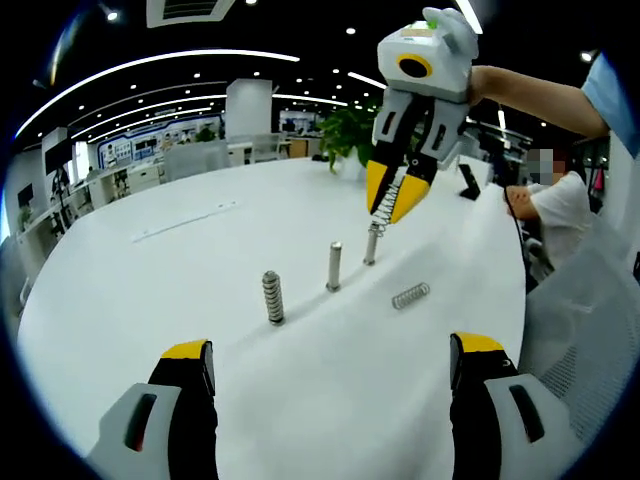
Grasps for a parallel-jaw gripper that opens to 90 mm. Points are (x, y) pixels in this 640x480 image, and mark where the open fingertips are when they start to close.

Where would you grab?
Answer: [[401, 288], [419, 306]]

